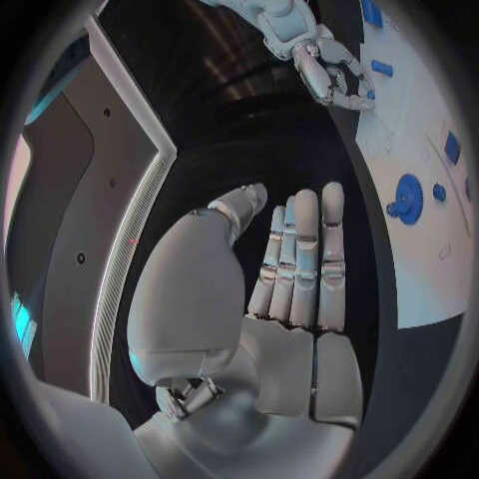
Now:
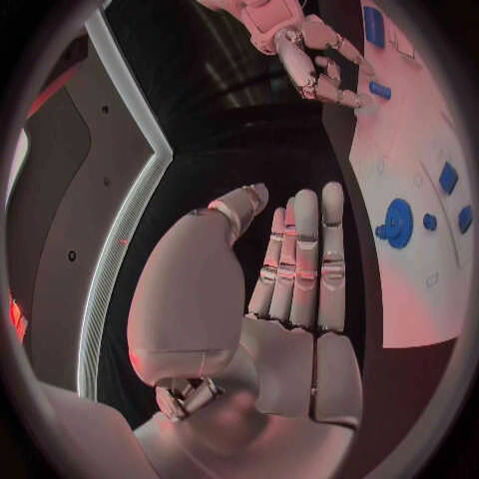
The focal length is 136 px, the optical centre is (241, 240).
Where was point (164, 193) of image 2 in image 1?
[169, 190]
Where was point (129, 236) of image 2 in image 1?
[137, 234]
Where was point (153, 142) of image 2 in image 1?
[156, 140]
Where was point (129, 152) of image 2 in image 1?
[133, 152]
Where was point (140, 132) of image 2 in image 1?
[142, 132]
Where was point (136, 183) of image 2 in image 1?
[141, 182]
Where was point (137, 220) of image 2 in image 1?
[144, 219]
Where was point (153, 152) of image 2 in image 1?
[157, 150]
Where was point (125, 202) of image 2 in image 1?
[131, 202]
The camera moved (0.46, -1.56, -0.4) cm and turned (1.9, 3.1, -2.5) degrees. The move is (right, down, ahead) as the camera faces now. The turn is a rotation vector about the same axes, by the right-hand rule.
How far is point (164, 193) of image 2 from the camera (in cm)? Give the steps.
Same point in image 1: (169, 190)
Lens distortion: too large to triangulate
Depth ≈ 108.8 cm
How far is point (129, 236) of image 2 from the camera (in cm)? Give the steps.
Same point in image 1: (137, 234)
Lens distortion: too large to triangulate
Depth ≈ 102.2 cm
